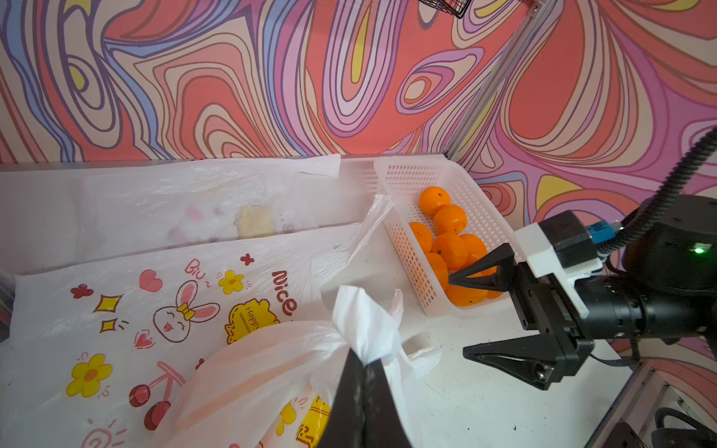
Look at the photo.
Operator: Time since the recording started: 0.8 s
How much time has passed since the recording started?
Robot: 0.8 s
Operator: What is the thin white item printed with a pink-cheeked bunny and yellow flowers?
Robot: It looks like a thin plastic bag with cartoon prints.
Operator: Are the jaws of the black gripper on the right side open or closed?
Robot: They are open
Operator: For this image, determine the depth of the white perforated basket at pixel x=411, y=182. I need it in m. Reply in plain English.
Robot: Close to 0.630 meters.
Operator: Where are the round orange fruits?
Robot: In the white basket
